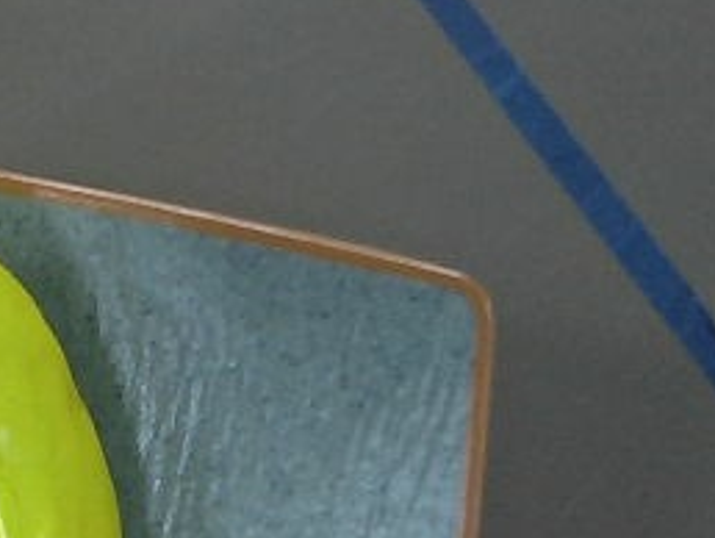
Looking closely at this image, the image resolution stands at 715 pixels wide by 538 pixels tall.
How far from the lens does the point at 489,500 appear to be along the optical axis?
30.6cm

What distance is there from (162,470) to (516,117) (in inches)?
5.14

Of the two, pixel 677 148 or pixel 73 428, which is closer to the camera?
pixel 73 428

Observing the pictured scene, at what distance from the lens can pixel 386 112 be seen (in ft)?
1.039

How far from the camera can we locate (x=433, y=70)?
319 mm

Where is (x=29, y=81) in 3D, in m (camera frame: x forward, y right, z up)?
(0.309, -0.081, 0.046)

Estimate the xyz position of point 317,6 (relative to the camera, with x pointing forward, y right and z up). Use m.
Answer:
(0.319, -0.010, 0.066)

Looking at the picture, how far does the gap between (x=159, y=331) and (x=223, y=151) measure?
76mm

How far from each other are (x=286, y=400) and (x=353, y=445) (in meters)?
0.015

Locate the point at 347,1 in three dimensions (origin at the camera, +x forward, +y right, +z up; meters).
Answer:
(0.320, -0.002, 0.067)

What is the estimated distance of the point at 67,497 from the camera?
0.226 meters

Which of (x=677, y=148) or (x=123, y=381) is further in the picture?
(x=677, y=148)

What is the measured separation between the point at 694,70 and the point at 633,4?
0.073 feet

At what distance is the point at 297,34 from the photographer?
317 mm

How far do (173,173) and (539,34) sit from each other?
0.098 metres

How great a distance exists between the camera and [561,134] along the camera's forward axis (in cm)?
32.1

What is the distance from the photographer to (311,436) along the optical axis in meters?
0.247

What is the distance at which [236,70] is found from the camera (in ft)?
1.031

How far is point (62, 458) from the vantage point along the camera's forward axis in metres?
0.226

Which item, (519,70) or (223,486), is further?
(519,70)
